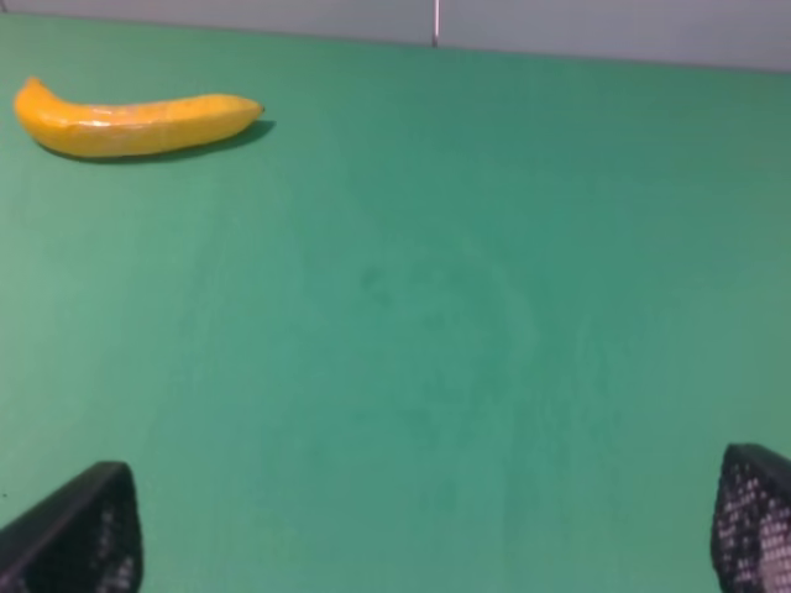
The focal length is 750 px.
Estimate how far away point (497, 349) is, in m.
0.453
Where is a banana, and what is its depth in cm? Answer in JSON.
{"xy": [146, 129], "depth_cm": 54.4}
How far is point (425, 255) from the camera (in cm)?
50.5
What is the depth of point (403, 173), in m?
0.561
